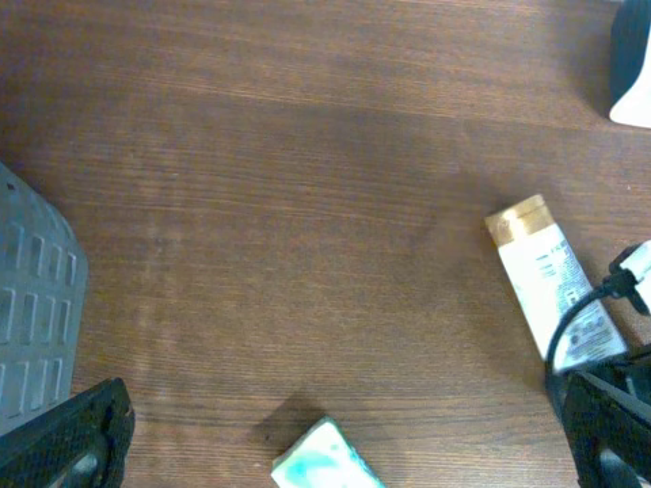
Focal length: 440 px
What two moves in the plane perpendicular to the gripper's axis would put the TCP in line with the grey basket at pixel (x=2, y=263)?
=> left 17.2cm, then down 3.0cm
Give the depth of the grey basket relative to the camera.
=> 21.4cm
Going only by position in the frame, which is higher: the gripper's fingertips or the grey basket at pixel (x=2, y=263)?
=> the grey basket at pixel (x=2, y=263)
